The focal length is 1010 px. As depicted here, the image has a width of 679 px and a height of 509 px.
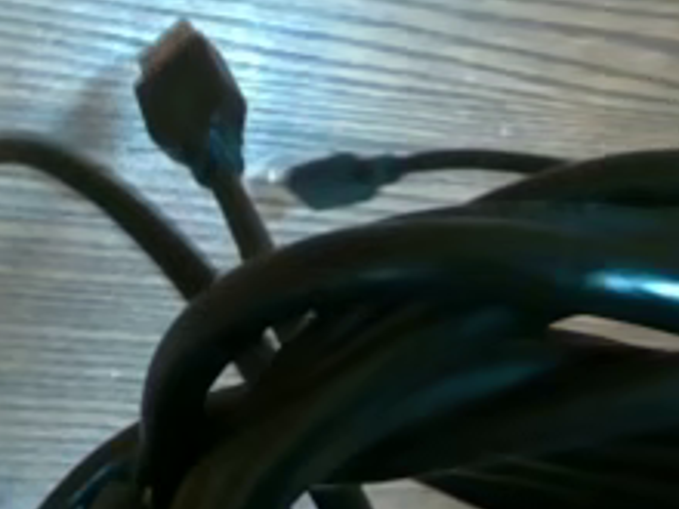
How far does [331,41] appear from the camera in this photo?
9.91 inches

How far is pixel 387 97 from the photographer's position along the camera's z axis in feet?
0.846

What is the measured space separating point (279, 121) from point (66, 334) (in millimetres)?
74

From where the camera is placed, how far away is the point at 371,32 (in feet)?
0.838

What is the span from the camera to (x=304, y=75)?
0.821 ft

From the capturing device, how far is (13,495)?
9.22 inches

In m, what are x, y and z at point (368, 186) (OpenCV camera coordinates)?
(0.007, -0.018, 0.258)

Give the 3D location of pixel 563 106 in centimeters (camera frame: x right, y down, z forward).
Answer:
(5.9, -4.0, 27.4)

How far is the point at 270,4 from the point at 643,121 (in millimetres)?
109

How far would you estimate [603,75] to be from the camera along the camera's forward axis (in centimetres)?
27.8

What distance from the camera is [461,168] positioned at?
266 millimetres

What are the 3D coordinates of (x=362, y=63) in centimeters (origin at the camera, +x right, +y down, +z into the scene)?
(0.5, -4.9, 25.5)

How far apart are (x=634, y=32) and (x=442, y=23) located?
0.056 m

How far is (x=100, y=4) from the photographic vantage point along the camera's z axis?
0.232 metres

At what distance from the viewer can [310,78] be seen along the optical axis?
251 mm
